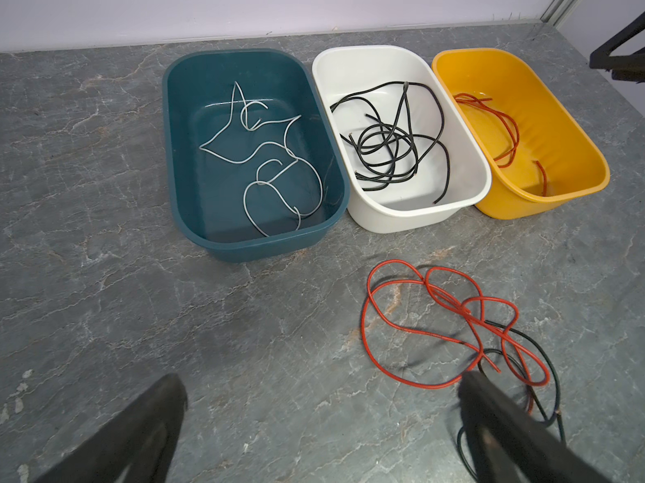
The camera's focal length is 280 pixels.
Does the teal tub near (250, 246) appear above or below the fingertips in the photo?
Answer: above
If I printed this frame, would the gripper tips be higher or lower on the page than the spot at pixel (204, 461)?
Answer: higher
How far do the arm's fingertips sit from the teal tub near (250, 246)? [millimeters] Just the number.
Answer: 155
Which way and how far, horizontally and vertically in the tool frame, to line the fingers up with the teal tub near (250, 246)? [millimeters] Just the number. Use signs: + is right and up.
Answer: (-53, -26)
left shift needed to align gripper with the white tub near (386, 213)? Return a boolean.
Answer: false
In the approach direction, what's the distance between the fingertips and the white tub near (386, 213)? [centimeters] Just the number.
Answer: 18.4
